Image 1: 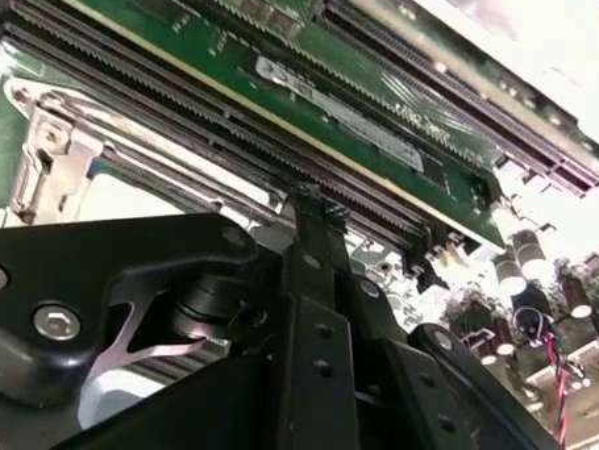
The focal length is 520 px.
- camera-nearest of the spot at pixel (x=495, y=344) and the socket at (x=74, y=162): the socket at (x=74, y=162)
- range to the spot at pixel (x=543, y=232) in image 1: 16.7cm
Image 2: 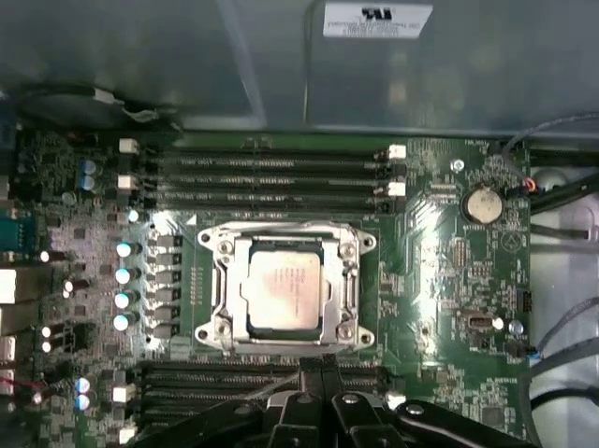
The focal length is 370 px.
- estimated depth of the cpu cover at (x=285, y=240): 21.2cm
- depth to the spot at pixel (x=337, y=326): 20.8cm
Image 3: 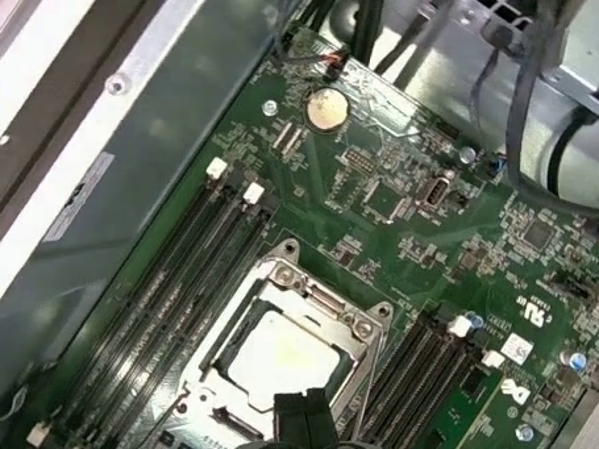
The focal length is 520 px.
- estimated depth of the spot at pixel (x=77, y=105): 10.4cm
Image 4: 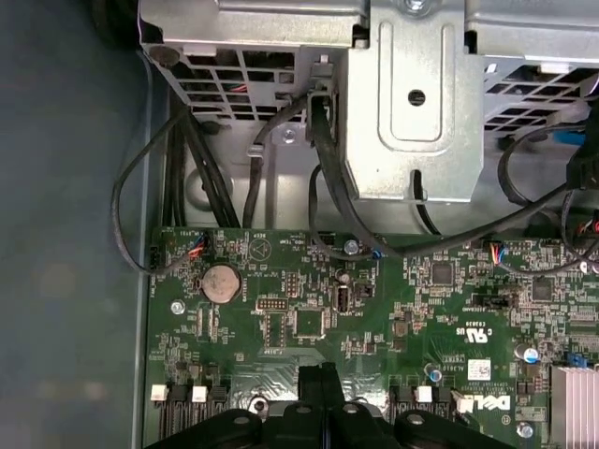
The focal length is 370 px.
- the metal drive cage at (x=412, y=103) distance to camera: 12.8cm
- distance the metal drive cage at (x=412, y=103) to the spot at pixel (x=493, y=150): 12.8cm
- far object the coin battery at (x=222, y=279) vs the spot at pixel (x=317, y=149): the coin battery at (x=222, y=279)
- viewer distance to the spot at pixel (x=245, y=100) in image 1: 10.9cm
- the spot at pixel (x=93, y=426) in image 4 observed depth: 15.3cm
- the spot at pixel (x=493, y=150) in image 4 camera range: 22.8cm
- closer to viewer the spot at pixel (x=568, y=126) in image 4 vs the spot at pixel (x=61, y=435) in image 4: the spot at pixel (x=61, y=435) in image 4
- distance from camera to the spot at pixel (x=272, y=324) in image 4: 20.5cm
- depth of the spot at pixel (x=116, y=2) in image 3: 10.3cm
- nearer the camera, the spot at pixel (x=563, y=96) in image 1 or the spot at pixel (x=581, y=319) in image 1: the spot at pixel (x=563, y=96) in image 1
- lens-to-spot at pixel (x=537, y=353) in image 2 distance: 19.2cm
